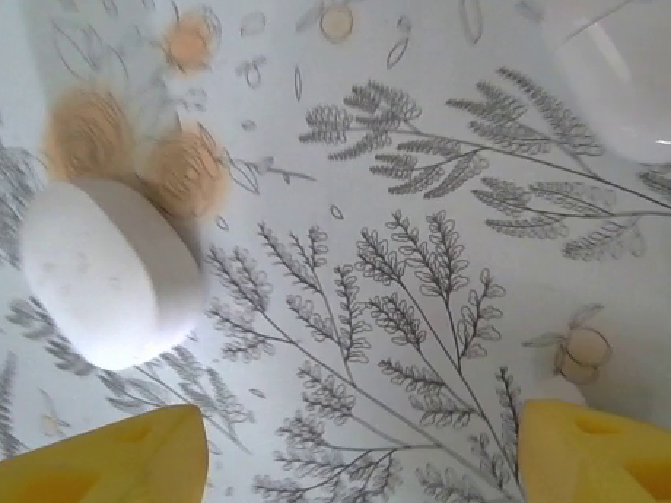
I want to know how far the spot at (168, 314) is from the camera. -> 6.2 inches
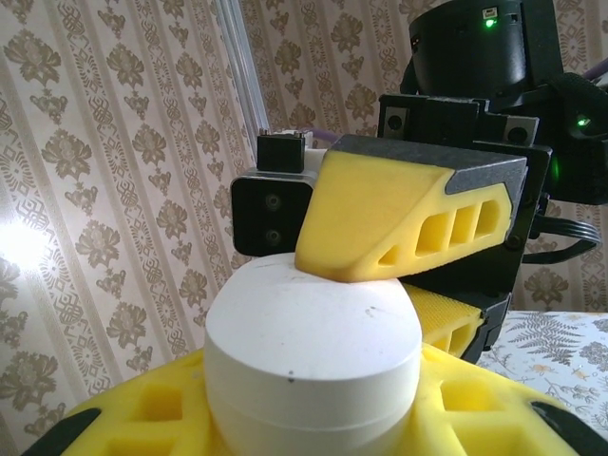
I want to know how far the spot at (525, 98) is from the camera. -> 7.4 inches
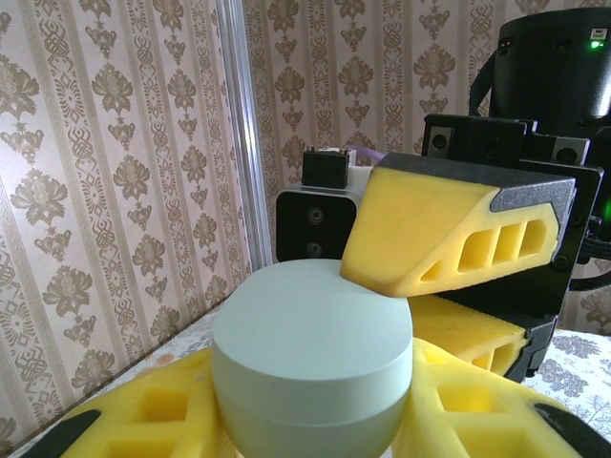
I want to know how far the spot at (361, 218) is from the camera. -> 3.8 inches
